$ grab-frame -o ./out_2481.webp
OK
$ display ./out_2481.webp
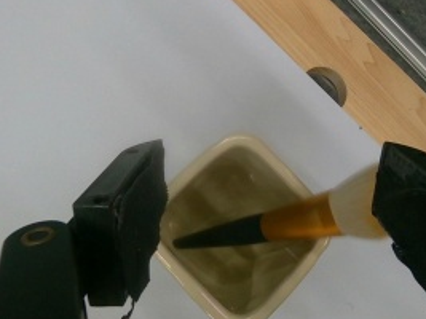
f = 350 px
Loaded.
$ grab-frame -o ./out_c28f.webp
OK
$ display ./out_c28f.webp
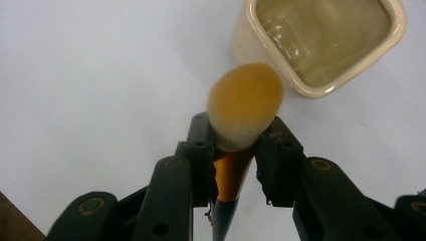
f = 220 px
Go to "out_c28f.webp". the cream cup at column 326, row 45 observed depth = 214 millimeters
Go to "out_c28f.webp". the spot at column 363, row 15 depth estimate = 152 millimeters
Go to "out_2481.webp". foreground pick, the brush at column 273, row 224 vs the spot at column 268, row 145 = the brush at column 273, row 224
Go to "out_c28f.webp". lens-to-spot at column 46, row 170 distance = 248 millimeters
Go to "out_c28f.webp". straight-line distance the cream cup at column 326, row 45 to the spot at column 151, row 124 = 199 millimeters
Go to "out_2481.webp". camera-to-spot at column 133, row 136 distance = 289 millimeters
